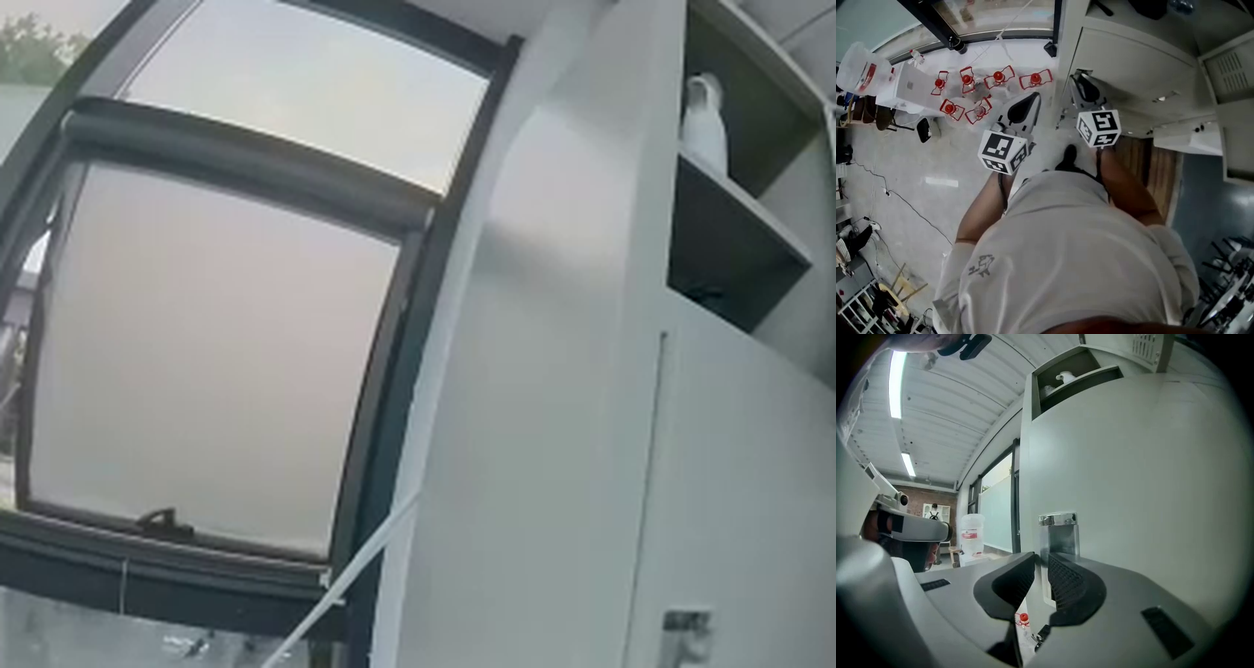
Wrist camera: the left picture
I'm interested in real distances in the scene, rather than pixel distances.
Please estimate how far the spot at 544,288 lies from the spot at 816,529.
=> 27.7 cm
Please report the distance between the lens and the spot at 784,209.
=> 45.5 cm
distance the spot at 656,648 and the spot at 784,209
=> 56.7 cm
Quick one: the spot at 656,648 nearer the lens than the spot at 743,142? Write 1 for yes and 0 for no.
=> 1
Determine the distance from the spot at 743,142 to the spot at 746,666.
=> 64.8 cm
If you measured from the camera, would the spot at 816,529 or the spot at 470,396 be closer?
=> the spot at 816,529
